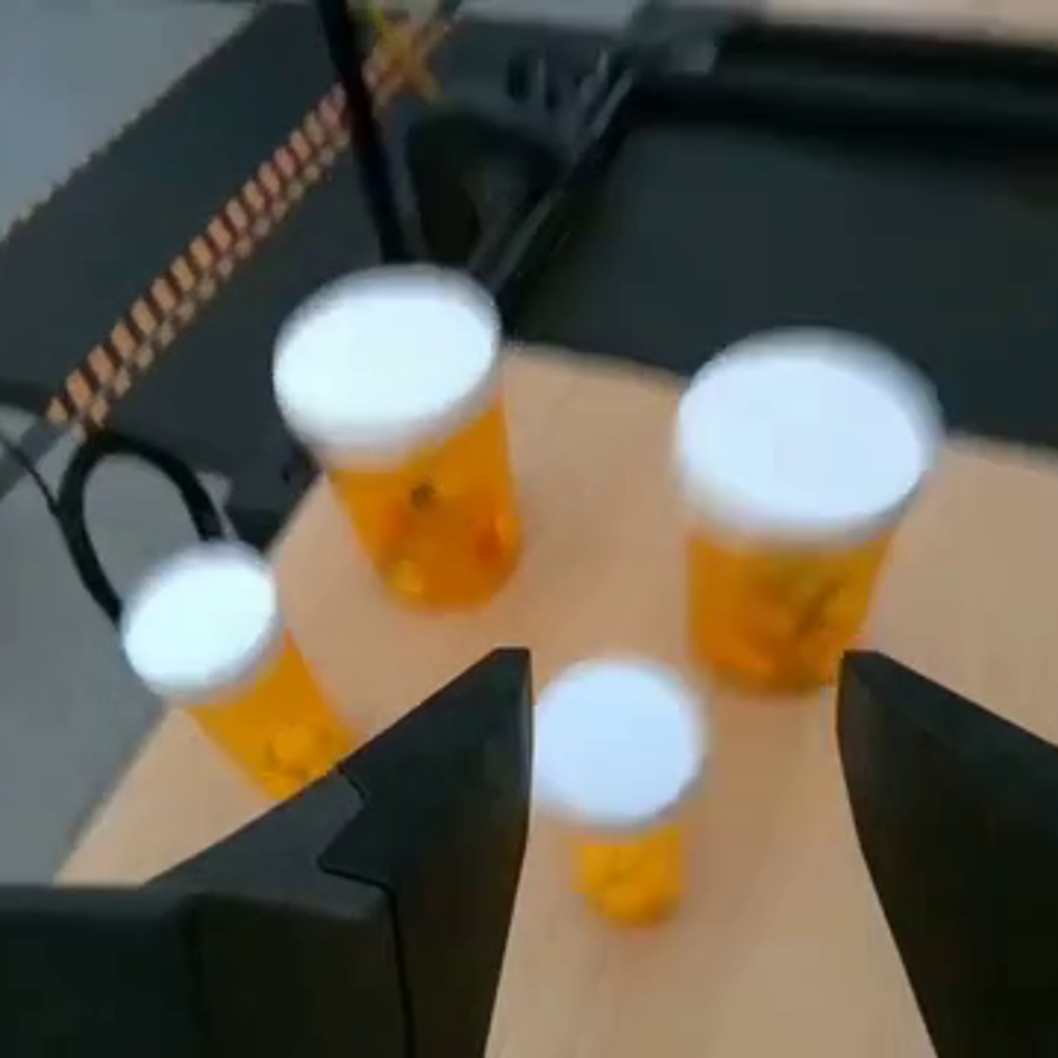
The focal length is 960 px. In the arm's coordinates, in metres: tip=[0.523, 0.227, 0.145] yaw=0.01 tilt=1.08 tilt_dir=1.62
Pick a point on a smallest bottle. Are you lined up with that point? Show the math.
Smallest bottle: at (621, 780)
Where the gripper would land if lowered vertically: (686, 969)
Error right in the image: about -0.008 m
Error up in the image: about 0.009 m
Image right, in the arm's axes = (cos(yaw), sin(yaw)) = (cos(0.01), sin(0.01)) = (1.000, 0.010)
Image up, in the arm's axes = (-sin(yaw), cos(yaw)) = (-0.010, 1.000)
Move = error right * image right + error up * image up = -0.008 * (1.000, 0.010) + 0.009 * (-0.010, 1.000) = (-0.008, 0.009) m
Goal = tip + move = (0.523, 0.227) + (-0.008, 0.009) = (0.515, 0.236) m
Distance to move = sqrt((-0.008)^2 + 0.009^2) = 0.012 m
Lined up (within 0.02 m)? 0.012 < 0.02, so yes
